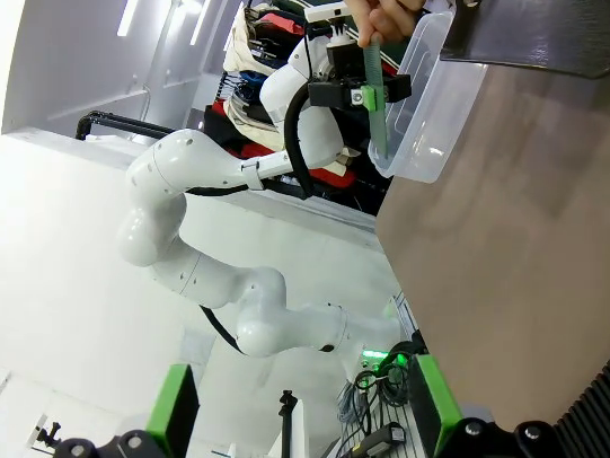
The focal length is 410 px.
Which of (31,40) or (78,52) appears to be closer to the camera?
(31,40)

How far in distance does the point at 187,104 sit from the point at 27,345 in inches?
168.63

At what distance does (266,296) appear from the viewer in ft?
3.007

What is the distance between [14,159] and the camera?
173.8cm

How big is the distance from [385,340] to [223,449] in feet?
6.464

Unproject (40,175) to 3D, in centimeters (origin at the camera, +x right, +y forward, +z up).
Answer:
(-136.4, 178.0, 29.6)

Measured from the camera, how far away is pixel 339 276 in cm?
202.4

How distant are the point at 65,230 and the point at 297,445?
1609 millimetres

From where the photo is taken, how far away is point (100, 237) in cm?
191.8

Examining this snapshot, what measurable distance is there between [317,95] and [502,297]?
13.04 inches

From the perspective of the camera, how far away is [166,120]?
15.596 ft

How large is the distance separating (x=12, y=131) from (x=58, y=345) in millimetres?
1351

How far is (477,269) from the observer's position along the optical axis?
0.528 m

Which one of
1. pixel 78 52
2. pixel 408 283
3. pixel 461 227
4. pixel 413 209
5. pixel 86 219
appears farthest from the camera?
pixel 78 52

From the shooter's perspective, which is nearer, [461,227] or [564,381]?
[564,381]

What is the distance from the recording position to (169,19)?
347.6 centimetres

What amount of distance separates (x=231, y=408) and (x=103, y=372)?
0.867 m

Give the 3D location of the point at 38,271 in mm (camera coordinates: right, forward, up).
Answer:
(-1531, 1984, -224)

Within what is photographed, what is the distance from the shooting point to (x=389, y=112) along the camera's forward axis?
2.692 ft

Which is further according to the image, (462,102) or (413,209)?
(413,209)

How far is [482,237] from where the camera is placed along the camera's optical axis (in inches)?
21.32

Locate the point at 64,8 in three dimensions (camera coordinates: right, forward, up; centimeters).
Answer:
(-135.4, 179.5, 128.4)

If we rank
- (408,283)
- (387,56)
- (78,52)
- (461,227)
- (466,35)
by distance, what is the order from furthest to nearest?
(78,52), (387,56), (408,283), (461,227), (466,35)
